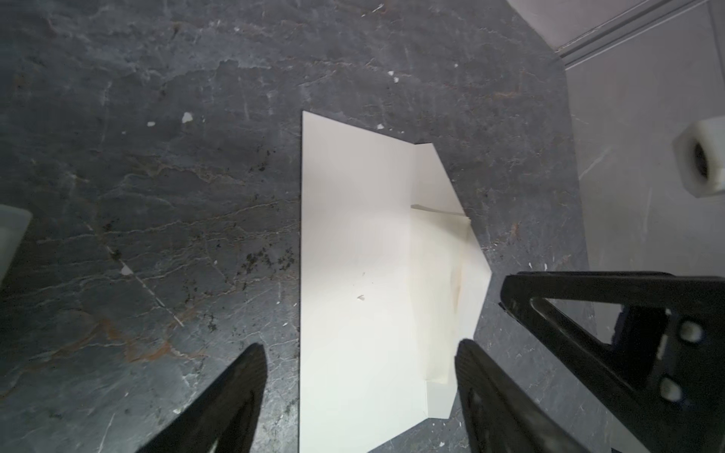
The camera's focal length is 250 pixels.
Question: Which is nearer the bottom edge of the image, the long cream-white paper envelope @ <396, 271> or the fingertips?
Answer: the fingertips

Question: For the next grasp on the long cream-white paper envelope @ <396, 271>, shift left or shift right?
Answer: right

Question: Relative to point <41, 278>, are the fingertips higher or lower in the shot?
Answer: lower

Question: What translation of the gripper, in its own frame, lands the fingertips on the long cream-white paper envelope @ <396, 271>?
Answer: right: 31 mm / down: 44 mm / forward: 105 mm

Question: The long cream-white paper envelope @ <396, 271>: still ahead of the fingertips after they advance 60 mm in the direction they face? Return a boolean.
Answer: true

